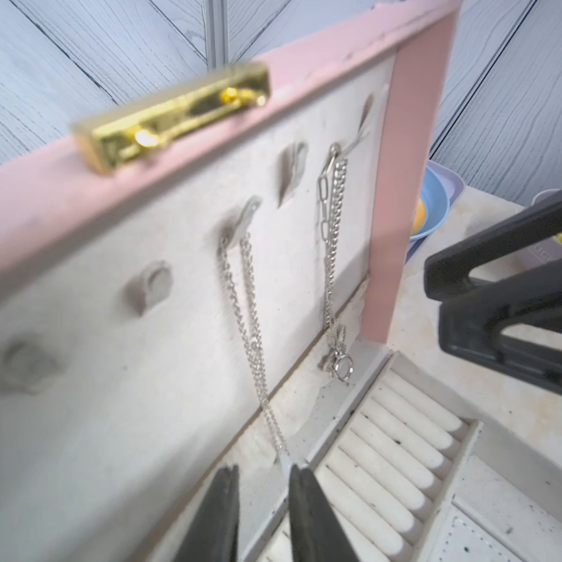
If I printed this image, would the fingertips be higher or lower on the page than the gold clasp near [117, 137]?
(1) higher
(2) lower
(2)
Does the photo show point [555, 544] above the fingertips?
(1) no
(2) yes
(1)
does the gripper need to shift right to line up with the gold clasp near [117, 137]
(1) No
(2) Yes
(1)
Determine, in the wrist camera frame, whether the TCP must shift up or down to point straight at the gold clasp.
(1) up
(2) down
(1)
